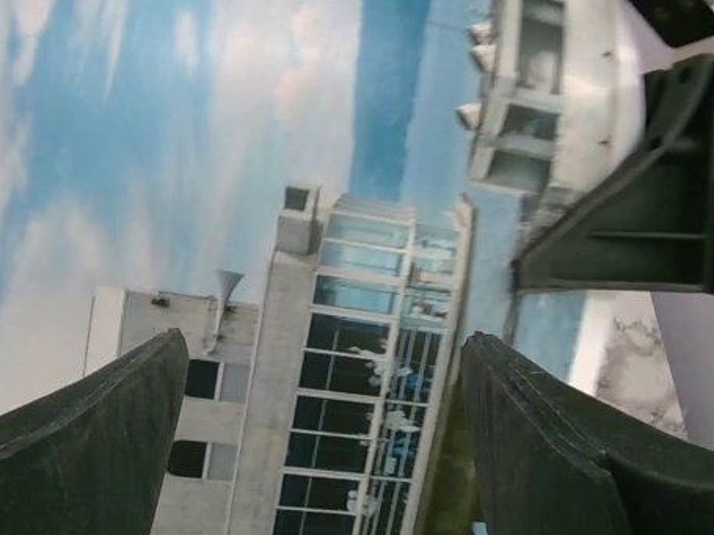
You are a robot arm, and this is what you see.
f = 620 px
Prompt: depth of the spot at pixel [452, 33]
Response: The depth is 10.4 in.

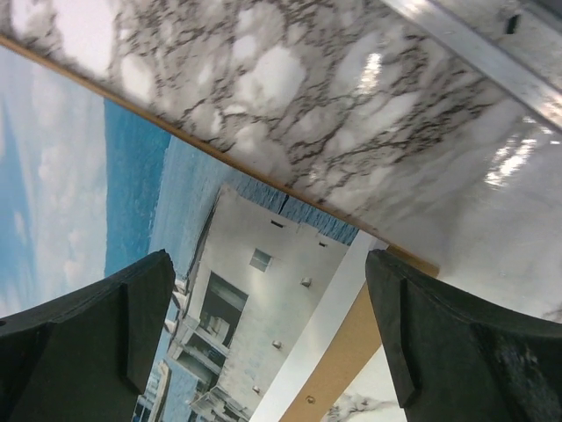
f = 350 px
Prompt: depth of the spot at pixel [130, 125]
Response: The depth is 6.6 in.

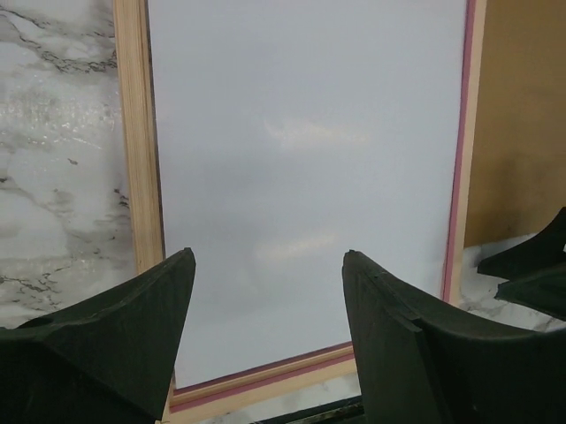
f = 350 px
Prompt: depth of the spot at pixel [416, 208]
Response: The depth is 14.6 in.

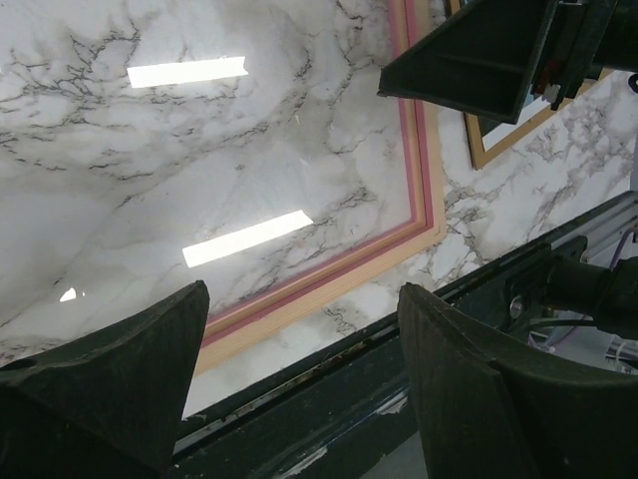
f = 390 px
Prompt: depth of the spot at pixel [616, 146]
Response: The depth is 22.4 in.

